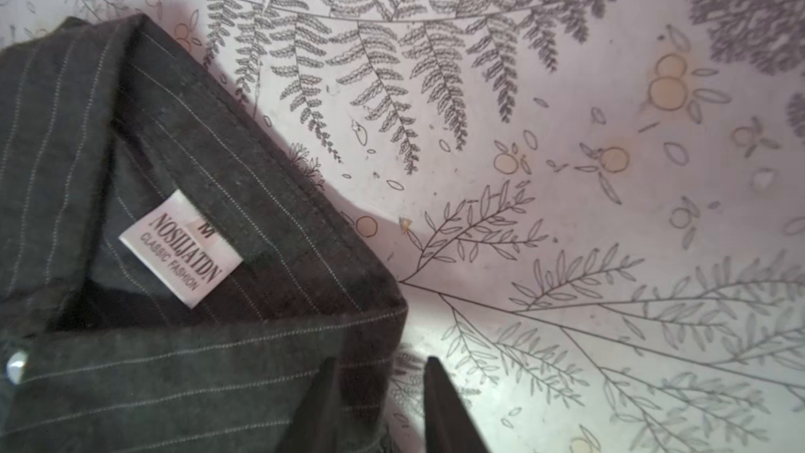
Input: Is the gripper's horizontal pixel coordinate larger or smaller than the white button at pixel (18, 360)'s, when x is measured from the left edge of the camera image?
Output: larger
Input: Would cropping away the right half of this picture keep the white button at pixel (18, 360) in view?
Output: yes
